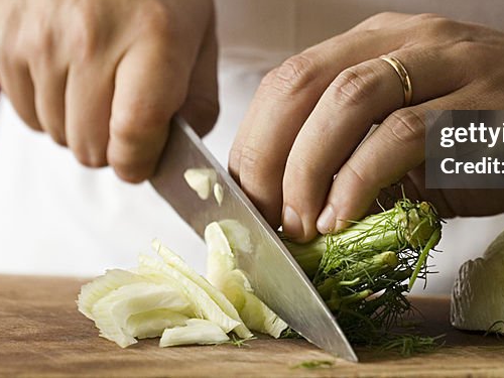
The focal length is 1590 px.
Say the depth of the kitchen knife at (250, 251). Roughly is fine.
89 centimetres

